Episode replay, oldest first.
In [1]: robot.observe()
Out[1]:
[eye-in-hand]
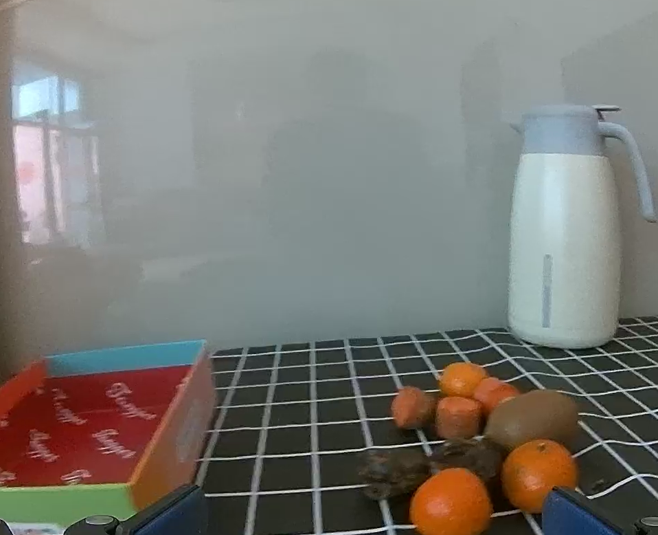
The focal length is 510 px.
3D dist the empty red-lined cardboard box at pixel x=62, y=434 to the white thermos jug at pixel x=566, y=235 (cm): 50.2
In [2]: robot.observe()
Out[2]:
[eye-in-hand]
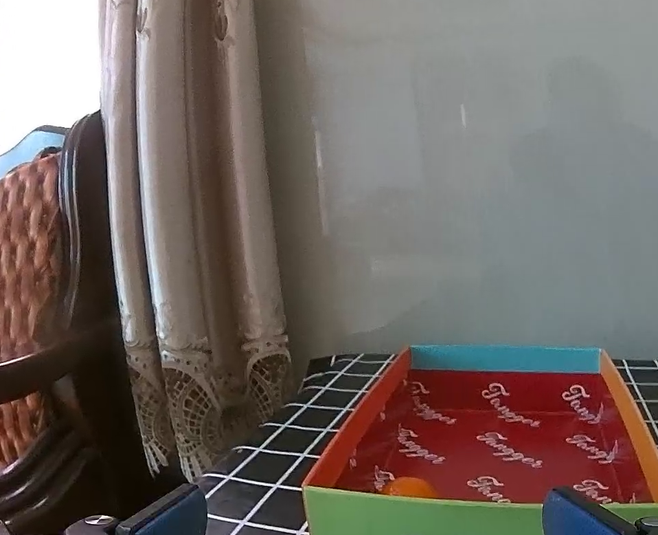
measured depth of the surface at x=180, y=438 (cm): 57.4
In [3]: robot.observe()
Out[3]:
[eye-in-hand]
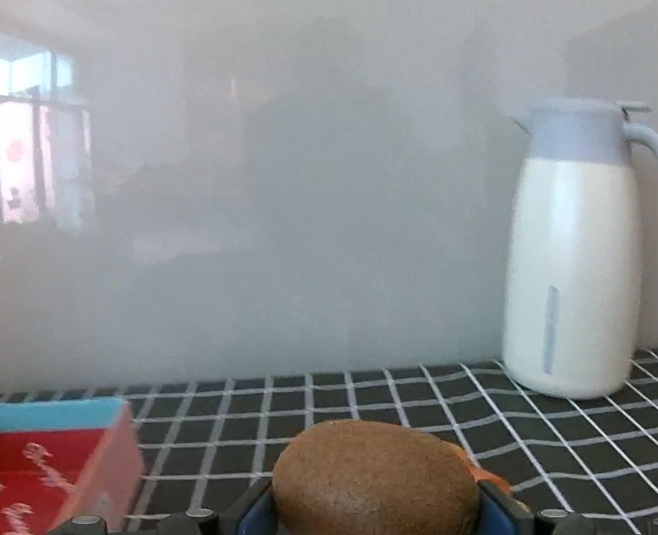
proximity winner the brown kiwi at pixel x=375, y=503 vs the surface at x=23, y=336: brown kiwi at pixel x=375, y=503
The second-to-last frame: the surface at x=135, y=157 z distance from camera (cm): 57.1
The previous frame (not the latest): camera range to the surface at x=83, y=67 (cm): 91.9
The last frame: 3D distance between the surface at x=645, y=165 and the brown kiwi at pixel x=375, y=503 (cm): 53.6
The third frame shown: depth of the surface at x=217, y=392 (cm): 46.6
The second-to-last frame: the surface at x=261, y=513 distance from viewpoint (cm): 27.8
